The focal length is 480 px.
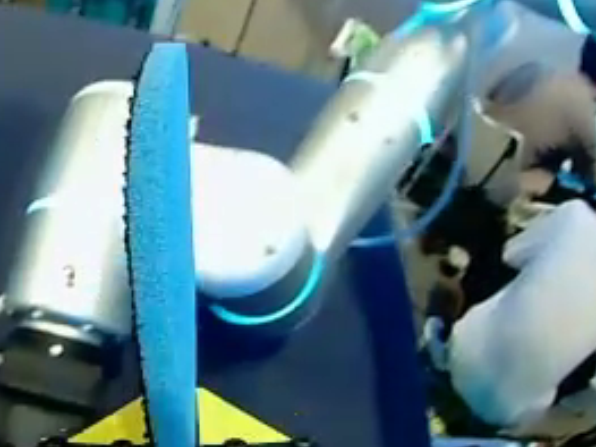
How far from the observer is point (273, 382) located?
455mm

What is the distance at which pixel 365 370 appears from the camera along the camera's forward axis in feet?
1.682

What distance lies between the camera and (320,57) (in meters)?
2.214

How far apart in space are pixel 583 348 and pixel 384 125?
1.106m

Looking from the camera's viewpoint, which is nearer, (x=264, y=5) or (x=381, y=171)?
(x=381, y=171)

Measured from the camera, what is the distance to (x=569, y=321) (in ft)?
3.695

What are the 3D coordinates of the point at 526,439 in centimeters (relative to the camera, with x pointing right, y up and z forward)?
(62.4, -54.2, 105.6)

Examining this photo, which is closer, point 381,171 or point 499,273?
point 381,171

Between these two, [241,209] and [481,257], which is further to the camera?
[481,257]

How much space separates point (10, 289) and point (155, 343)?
0.256 meters

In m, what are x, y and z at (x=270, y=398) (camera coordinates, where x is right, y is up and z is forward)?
(-0.021, -0.168, 0.443)

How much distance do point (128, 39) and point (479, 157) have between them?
4.841 feet

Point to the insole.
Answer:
(166,218)

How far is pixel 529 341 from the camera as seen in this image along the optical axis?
1.188 meters

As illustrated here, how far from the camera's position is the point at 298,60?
7.372 feet

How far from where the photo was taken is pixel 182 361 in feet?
0.259

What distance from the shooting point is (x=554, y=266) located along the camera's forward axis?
1.187m

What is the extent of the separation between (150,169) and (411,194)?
2.151m
